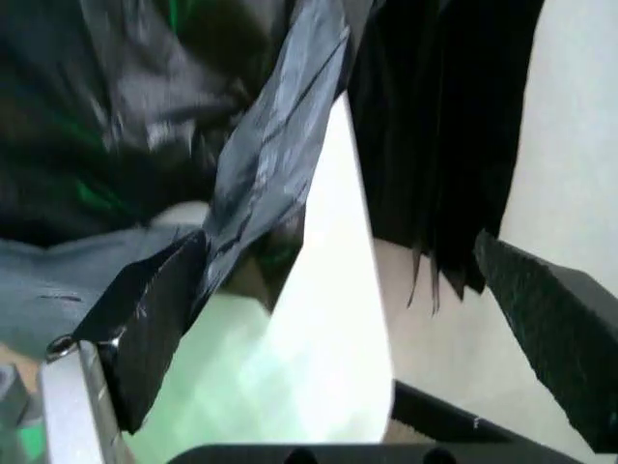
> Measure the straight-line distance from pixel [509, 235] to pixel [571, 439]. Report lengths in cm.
I'd say 21.1 cm.
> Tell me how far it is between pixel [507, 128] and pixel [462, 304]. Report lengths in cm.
Around 18.4 cm, point to point.
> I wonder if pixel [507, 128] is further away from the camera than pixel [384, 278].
No
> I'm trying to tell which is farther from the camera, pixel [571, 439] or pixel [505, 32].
Looks like pixel [571, 439].
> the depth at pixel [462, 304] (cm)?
I'd estimate 40.5 cm.
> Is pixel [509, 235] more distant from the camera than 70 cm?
No
